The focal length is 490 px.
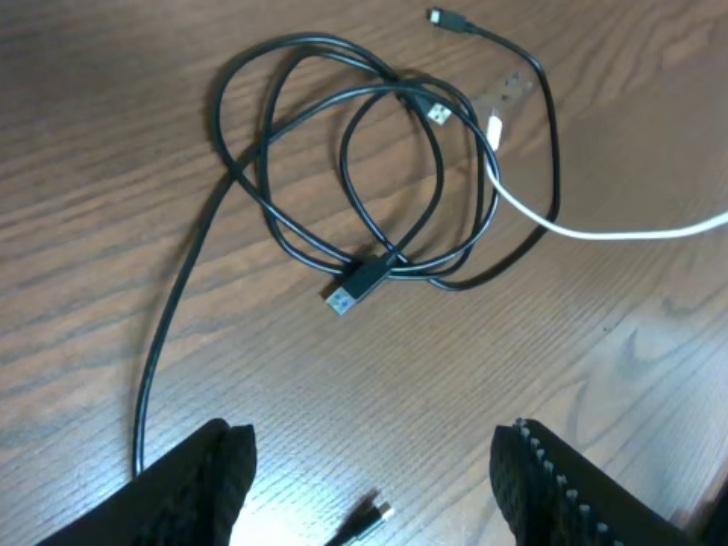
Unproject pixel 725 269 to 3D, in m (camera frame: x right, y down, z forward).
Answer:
(0.373, -0.004, 0.495)

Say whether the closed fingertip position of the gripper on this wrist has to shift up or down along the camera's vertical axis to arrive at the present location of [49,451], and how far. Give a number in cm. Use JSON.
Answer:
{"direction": "down", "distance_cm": 4.3}

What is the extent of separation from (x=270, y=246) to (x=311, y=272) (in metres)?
0.027

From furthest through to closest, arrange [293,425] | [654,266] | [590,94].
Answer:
[654,266]
[590,94]
[293,425]

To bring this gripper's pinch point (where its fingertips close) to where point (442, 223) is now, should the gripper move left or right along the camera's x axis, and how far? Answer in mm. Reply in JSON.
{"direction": "right", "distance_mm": 50}

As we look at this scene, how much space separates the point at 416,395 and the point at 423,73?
20.8 centimetres

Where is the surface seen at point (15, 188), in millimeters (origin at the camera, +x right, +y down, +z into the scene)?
(-150, -36, 214)

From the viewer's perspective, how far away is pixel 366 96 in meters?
0.302

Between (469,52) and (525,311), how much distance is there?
0.618 feet

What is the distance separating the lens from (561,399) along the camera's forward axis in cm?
36.8

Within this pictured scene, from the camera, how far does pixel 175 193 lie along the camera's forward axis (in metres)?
0.245

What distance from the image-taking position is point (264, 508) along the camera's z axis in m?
0.256

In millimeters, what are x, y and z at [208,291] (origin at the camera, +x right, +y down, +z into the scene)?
(-78, 10, 250)

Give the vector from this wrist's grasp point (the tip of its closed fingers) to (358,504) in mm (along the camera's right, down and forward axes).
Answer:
(-4, 99, 187)

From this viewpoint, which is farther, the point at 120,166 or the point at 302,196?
the point at 302,196

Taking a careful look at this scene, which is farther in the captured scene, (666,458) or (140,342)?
(666,458)

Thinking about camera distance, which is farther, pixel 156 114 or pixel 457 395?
pixel 457 395

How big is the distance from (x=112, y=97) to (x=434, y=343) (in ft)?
0.730

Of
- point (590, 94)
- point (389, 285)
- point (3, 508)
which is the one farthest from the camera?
point (590, 94)

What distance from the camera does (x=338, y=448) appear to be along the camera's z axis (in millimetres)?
278

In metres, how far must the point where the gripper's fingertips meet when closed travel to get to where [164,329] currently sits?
0.169

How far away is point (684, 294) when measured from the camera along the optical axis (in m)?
0.456

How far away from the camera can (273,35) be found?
27.5 cm

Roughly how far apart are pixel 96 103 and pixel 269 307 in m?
0.127

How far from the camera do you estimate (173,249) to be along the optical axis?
243mm

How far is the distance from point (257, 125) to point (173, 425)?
0.159 m

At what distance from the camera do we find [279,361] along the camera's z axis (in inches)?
10.43
